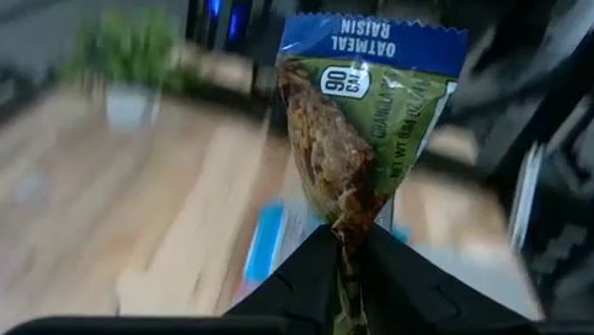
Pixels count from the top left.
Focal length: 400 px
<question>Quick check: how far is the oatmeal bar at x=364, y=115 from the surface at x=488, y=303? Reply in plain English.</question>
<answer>The vector from the oatmeal bar at x=364, y=115 to the surface at x=488, y=303 has a length of 50 millimeters.</answer>
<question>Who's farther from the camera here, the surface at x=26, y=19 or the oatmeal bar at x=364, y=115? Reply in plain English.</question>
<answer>Of the surface at x=26, y=19 and the oatmeal bar at x=364, y=115, the one farther from the camera is the surface at x=26, y=19.</answer>
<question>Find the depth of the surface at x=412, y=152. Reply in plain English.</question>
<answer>By my estimate, the surface at x=412, y=152 is 94 millimeters from the camera.</answer>
